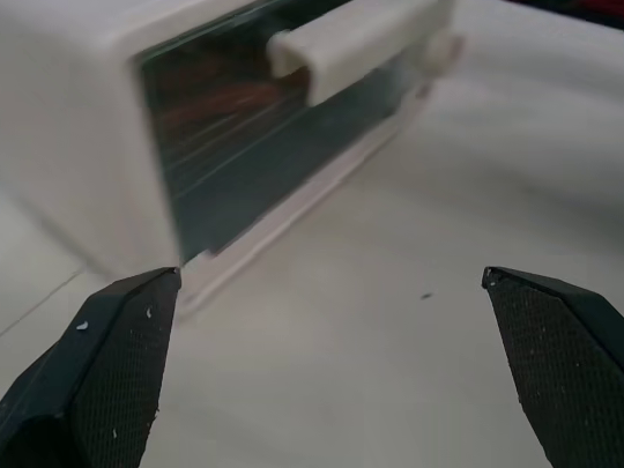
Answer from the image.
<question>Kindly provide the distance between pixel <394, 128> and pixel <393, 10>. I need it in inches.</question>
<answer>6.4 inches</answer>
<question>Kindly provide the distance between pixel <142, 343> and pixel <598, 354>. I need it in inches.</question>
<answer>2.9 inches</answer>
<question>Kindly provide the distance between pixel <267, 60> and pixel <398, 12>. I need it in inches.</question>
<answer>2.8 inches</answer>
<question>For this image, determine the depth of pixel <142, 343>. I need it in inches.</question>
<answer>3.1 inches</answer>
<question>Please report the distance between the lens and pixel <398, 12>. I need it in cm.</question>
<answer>23.6 centimeters</answer>
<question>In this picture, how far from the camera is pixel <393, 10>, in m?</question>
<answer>0.234 meters</answer>
